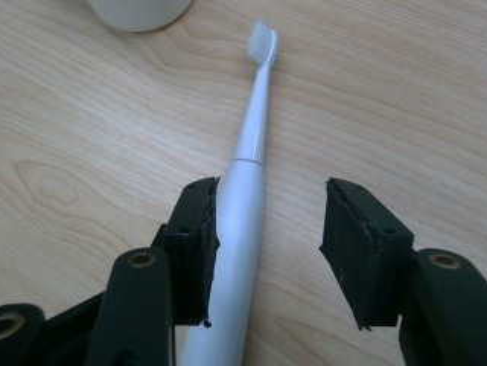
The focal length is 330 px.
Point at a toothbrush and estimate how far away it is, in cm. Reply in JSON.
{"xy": [213, 346], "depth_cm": 13.2}
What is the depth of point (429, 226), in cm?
15.8
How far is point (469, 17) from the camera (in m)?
0.19
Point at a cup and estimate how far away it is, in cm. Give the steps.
Location: (133, 16)
Edge pixels: (98, 16), (178, 16)
Size in pixels = 178 - 98 = 80 px
Real size ≈ 4.9 cm
Depth = focal length · real size / size in pixels = 330 · 4.9 / 80 = 20.2 cm
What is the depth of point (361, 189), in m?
0.09
